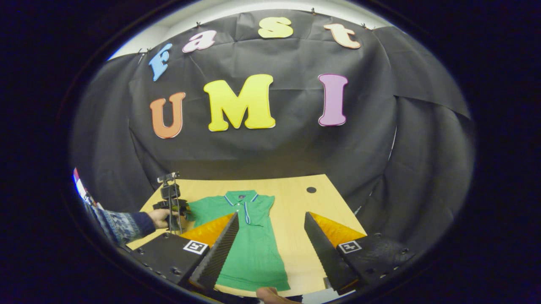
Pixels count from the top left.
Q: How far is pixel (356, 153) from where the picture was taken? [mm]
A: about 695 mm
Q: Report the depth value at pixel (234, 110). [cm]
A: about 61.7 cm
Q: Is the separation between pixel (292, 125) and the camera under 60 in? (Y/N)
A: Y
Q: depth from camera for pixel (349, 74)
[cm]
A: about 50.0 cm
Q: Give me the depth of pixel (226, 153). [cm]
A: about 71.2 cm
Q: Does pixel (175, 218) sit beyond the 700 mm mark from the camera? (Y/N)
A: N
